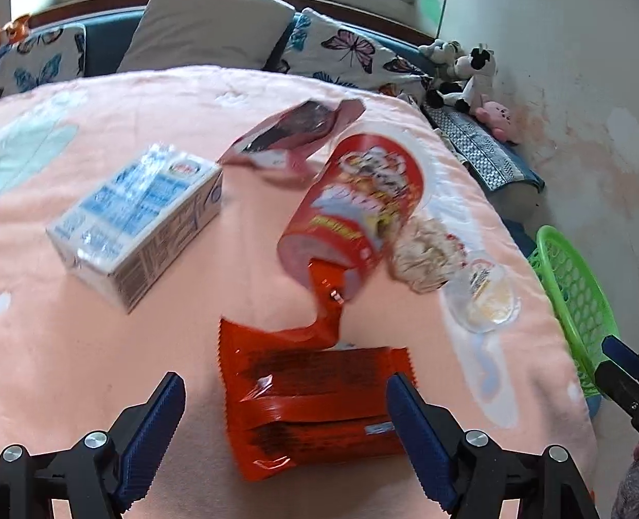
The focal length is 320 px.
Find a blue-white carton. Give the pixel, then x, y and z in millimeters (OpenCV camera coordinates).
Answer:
[140,227], at (-95, -19, 150)

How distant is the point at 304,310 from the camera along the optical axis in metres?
0.196

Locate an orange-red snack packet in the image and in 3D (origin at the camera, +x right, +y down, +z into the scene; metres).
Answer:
(315, 401), at (-0.001, 0.068, 0.142)

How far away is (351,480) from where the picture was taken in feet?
0.445

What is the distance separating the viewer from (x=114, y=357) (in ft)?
0.460

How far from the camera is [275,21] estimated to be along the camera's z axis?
879 mm

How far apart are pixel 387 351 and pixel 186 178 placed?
16.0 cm

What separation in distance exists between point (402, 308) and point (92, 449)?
0.204m

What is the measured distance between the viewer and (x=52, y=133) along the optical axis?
0.251 m

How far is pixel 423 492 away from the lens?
139mm

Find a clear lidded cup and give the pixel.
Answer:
[485, 293]

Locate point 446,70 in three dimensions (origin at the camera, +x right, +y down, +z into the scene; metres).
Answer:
(0.584, -0.848, 1.149)

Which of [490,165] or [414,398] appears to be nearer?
[414,398]

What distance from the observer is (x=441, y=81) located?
1187 millimetres

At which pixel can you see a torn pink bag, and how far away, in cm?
[295, 134], 22.8 cm

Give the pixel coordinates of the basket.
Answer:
[578, 293]

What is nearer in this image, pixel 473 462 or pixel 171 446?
pixel 473 462

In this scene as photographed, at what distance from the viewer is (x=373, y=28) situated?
1276 millimetres

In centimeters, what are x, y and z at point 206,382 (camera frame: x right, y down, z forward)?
(-5.8, 6.4, 14.9)

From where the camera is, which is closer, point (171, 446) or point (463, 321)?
point (171, 446)

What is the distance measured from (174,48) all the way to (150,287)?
1015 mm

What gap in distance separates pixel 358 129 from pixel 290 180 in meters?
0.081

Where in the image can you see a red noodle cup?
[356, 211]
